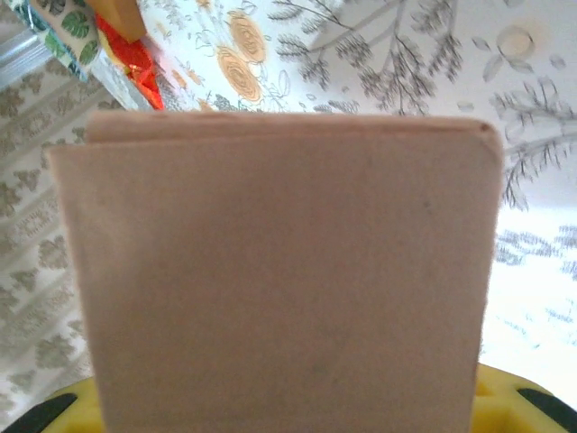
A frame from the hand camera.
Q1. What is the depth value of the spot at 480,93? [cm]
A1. 11.7

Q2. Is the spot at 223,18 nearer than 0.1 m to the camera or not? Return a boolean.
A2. False

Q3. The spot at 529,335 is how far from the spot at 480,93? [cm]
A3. 16.3

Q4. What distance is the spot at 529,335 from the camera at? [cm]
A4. 20.6

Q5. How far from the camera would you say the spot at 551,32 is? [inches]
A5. 3.5

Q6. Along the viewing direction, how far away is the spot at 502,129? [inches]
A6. 4.7

